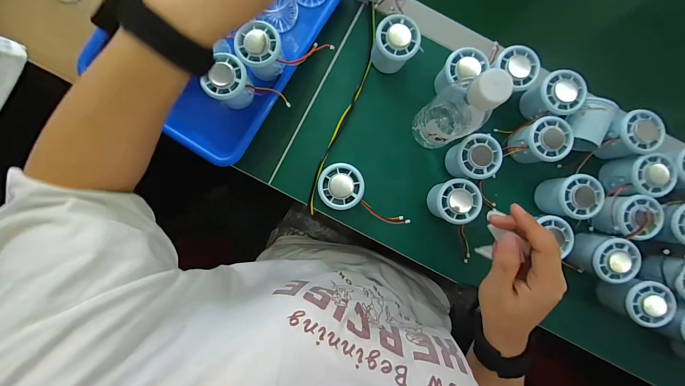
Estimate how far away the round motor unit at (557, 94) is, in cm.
39.8
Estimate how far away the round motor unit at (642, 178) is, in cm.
39.9
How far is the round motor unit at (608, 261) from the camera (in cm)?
38.5
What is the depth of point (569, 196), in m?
0.371
